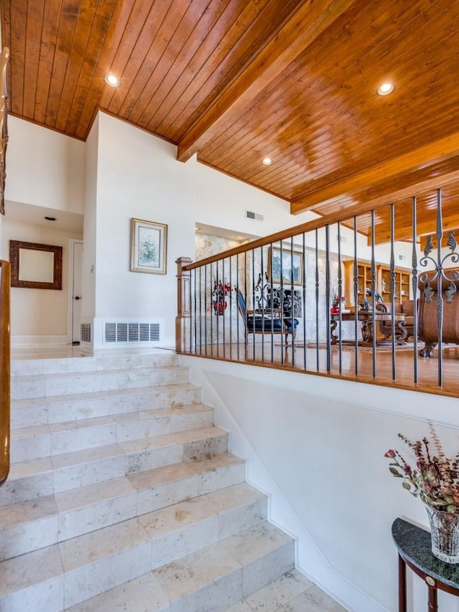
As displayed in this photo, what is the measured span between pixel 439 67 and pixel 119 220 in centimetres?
410

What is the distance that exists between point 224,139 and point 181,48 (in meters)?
1.75

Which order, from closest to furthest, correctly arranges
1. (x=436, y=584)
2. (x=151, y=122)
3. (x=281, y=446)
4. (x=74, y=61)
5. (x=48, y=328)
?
(x=436, y=584) → (x=281, y=446) → (x=74, y=61) → (x=151, y=122) → (x=48, y=328)

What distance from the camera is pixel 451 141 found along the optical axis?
14.2 ft

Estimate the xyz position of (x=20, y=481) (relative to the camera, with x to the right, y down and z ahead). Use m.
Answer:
(-1.18, 0.99, 1.81)

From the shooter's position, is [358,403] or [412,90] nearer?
[358,403]

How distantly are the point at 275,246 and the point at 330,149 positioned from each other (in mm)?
2062

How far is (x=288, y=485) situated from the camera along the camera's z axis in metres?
2.10

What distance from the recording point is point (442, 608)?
52.3 inches

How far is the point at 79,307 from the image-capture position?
5819mm

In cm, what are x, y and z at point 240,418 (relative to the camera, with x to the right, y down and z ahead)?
(9, 89, 252)

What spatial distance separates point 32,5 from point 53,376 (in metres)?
3.33

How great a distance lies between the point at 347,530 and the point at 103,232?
414 cm

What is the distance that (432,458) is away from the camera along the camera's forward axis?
134 centimetres

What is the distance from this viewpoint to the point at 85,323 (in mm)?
4690

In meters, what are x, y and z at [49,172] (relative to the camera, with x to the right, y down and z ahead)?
(-2.62, -1.95, 4.66)

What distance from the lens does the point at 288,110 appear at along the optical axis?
4.11 metres

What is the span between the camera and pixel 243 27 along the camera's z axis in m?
2.97

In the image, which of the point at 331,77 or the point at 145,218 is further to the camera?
the point at 145,218

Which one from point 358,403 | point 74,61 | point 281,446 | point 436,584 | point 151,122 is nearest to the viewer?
point 436,584

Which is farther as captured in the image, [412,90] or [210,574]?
[412,90]

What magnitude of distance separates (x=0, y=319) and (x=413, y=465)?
6.17 ft

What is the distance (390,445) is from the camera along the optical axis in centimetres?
153
